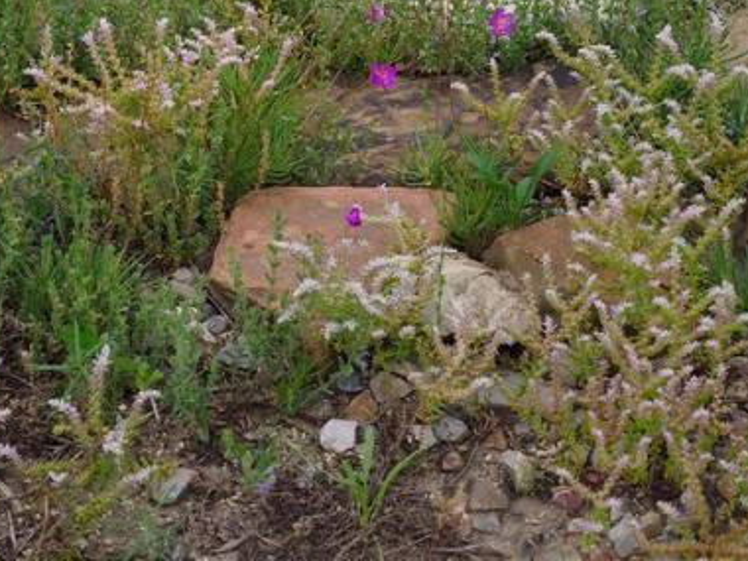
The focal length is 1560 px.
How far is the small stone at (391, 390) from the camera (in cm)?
396.3
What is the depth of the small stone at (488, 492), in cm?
370.3
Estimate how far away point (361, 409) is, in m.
3.930
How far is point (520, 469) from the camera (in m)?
3.691
